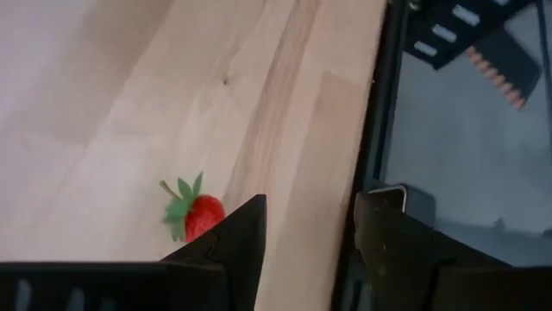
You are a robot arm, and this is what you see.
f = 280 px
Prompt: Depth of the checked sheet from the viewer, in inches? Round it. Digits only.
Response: not in the image

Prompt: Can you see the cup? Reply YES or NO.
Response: NO

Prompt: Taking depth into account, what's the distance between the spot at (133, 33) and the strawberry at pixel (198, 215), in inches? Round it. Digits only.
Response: 6

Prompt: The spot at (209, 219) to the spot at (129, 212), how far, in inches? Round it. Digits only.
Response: 2

